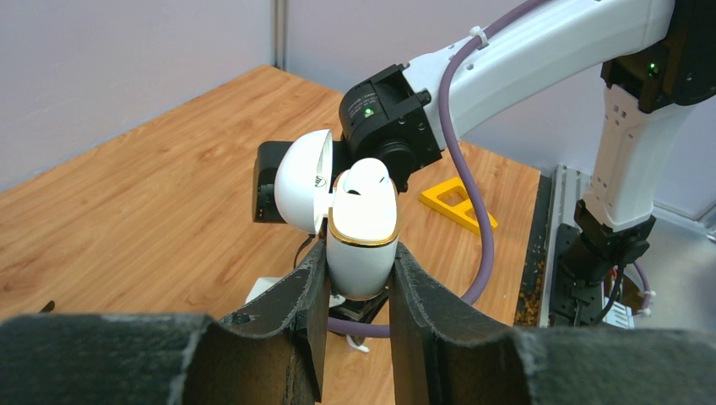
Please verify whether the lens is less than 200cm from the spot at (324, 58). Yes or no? yes
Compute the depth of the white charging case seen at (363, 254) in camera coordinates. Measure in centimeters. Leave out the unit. 10.5
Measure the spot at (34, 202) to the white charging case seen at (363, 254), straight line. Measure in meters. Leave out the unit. 0.605
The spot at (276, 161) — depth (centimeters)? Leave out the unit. 28.8
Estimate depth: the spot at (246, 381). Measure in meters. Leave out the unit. 0.043
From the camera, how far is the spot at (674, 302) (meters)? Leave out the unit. 0.562
